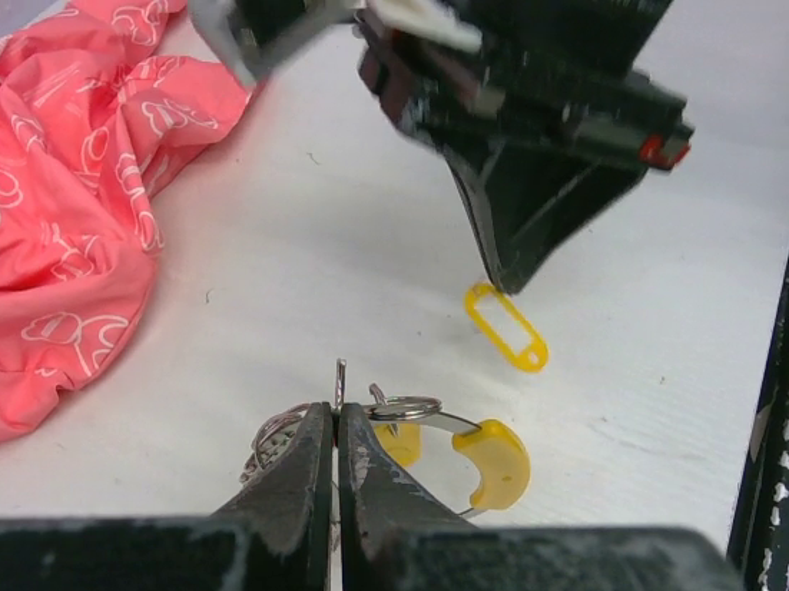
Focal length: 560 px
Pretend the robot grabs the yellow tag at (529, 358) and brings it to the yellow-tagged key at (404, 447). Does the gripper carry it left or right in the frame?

Left.

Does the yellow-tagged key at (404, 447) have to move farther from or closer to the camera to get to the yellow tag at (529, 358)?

Farther.

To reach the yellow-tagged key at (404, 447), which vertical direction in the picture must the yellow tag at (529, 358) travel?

Down.

